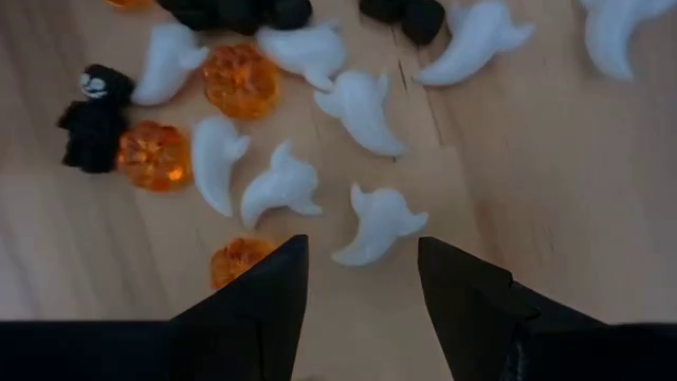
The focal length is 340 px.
> gripper aperture needed for the orange faceted pumpkin at (240, 74)?
[1] 1.6 inches [2] 0.9 inches
2
> Guess how far the orange trinket at (236, 258) is from the lens.
[1] 4.6 inches [2] 1.2 inches [3] 2.4 inches
1
> If I'm looking through this camera, how far away is the orange faceted pumpkin at (240, 74)?
[1] 2.0 inches [2] 3.0 inches [3] 4.3 inches
3
